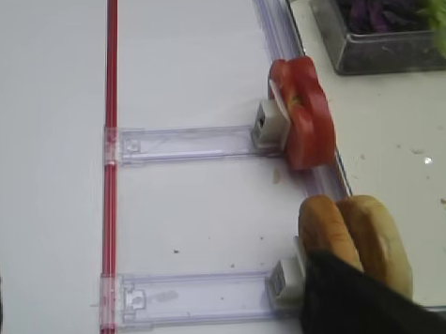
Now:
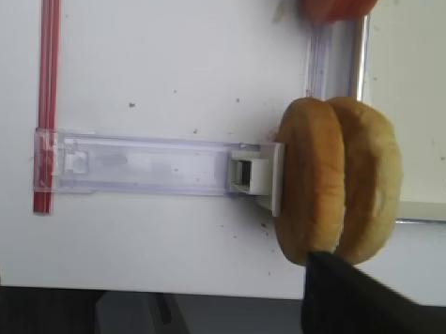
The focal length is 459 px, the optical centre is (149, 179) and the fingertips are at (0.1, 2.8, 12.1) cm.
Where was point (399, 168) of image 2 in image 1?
[388, 216]
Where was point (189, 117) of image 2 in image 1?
[224, 255]
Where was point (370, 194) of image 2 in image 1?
[376, 242]
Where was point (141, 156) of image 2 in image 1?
[190, 290]
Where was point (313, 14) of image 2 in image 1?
[294, 164]
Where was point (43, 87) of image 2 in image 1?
[106, 246]
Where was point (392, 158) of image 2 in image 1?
[380, 210]
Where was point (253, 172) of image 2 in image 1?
[284, 271]
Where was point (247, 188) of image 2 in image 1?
[284, 289]
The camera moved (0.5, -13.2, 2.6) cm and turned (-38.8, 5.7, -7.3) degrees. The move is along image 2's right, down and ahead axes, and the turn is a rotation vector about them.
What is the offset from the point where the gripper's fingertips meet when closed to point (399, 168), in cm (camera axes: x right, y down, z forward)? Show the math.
Match in image 1: (388, 216)
Lens distortion: small
With the camera's turn undone = (388, 216) rotated by (38.8, -5.7, 7.3) degrees = (381, -90)
Shift in y = -90 - 168 = -258 px
Pixels from centre = -90 - 179 = -269 px
Depth = (focal length * move down - pixels from centre * move ahead) / shift = (459 * (-13.2) - (-269) * 2.6) / (-258) = (-6058.8 - (-699.4)) / (-258) = -5359.4 / (-258) = 20.8 cm
Right of the camera = (x - centre x) * depth / focal length = (399 - 149) * 20.8 / 459 = 11.3 cm
Down from the camera = (y - centre y) * depth / focal length = (168 - 179) * 20.8 / 459 = -0.5 cm
From the fingertips = (right, down, depth) - fingertips = (11.3, -0.5, 20.8) - (0.1, 2.8, 12.1) = (11.2, -3.3, 8.7) cm
Between the fingers? no
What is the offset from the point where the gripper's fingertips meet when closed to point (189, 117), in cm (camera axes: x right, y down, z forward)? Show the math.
Match in image 1: (224, 255)
Lens distortion: small
With the camera's turn undone = (224, 255) rotated by (38.8, -5.7, 7.3) degrees = (193, -70)
Shift in y = -70 - 117 = -187 px
Pixels from centre = -70 - 179 = -249 px
Depth = (focal length * move down - pixels from centre * move ahead) / shift = (459 * (-13.2) - (-249) * 2.6) / (-187) = (-6058.8 - (-647.4)) / (-187) = -5411.4 / (-187) = 28.9 cm
Right of the camera = (x - centre x) * depth / focal length = (189 - 149) * 28.9 / 459 = 2.5 cm
Down from the camera = (y - centre y) * depth / focal length = (117 - 179) * 28.9 / 459 = -3.9 cm
From the fingertips = (right, down, depth) - fingertips = (2.5, -3.9, 28.9) - (0.1, 2.8, 12.1) = (2.4, -6.7, 16.8) cm
Between the fingers? no
